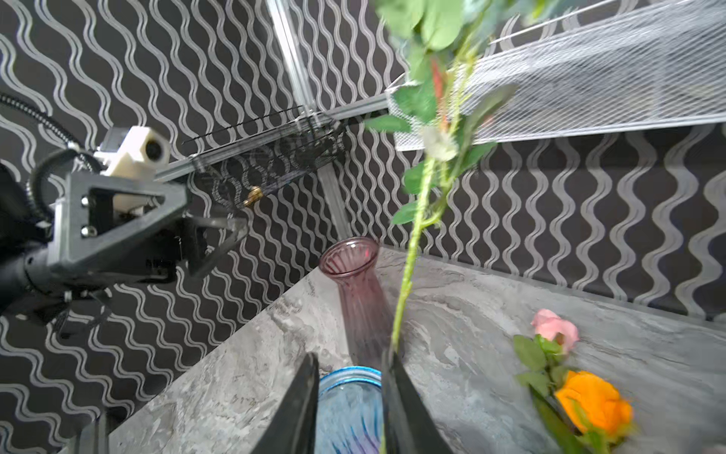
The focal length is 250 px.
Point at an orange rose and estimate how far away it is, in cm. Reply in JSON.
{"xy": [586, 391], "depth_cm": 31.1}
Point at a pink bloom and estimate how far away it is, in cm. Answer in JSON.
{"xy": [548, 324], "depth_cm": 40.0}
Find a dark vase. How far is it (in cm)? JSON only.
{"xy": [349, 259], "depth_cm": 43.1}
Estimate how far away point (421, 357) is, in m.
0.45
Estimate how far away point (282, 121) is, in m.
0.75
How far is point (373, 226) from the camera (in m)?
0.87
